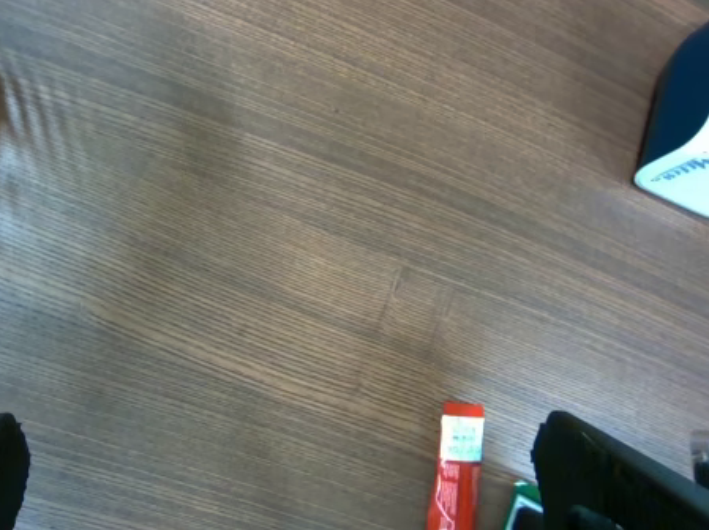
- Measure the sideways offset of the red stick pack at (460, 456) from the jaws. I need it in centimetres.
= 10.4 to the right
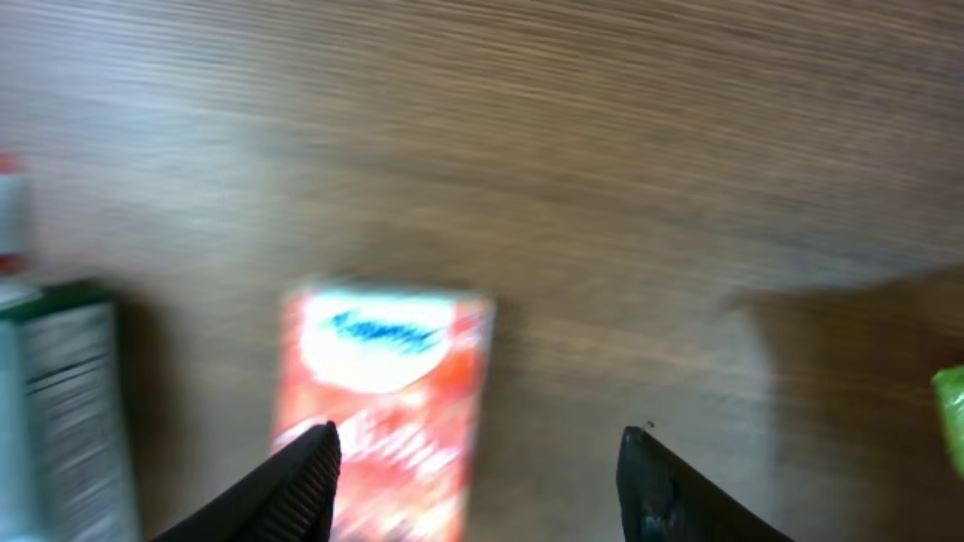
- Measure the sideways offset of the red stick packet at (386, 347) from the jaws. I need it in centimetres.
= 2.6 to the left
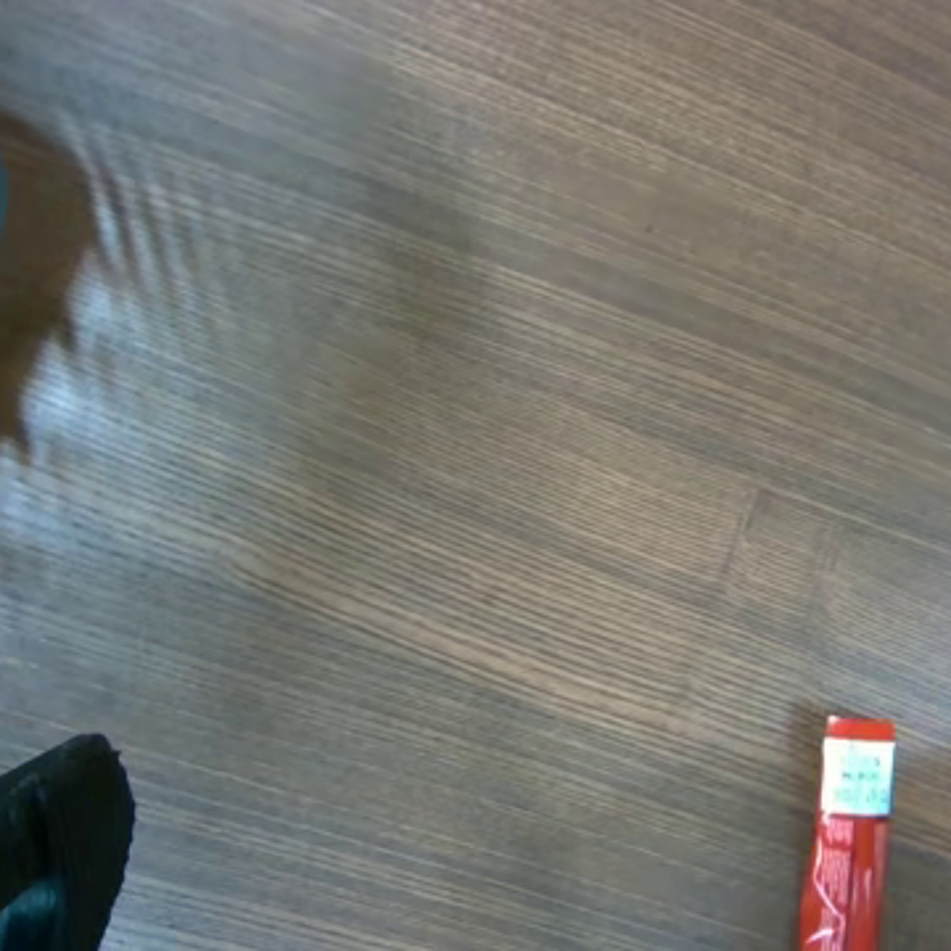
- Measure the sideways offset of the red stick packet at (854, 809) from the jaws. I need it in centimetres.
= 10.7 to the right
